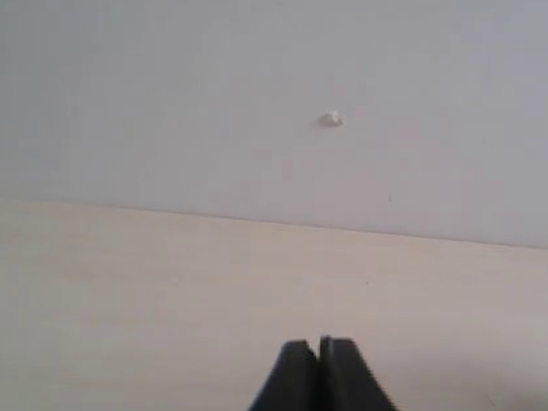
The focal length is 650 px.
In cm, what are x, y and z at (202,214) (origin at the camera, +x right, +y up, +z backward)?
(-7.6, -0.9, -69.2)

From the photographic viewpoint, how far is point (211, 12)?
1.996ft

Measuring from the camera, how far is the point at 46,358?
1.445 ft

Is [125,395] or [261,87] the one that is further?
[261,87]

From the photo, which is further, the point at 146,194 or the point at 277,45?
the point at 146,194

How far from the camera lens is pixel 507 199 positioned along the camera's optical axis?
708mm

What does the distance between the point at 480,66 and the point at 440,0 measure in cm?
7.9

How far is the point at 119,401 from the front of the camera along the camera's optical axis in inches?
16.10

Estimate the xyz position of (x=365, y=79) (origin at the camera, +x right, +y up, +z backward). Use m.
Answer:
(0.091, 0.125, -0.643)

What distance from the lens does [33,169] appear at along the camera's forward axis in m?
0.662

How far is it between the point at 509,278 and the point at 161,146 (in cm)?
37.6

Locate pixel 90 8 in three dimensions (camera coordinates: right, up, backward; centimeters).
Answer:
(-16.5, 17.7, -60.2)

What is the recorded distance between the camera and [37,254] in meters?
0.570

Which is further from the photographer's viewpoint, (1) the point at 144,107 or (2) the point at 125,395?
(1) the point at 144,107

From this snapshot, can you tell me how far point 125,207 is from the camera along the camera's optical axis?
0.683m

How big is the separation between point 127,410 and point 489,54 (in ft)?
1.554

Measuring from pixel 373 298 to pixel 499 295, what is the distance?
5.20 inches

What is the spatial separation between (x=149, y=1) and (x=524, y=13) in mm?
357

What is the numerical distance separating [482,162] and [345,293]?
232 mm

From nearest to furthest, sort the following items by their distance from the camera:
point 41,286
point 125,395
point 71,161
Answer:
point 125,395, point 41,286, point 71,161

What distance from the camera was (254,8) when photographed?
0.609 meters

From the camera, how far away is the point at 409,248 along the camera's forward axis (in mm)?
683

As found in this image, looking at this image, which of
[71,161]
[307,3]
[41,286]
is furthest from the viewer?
[71,161]
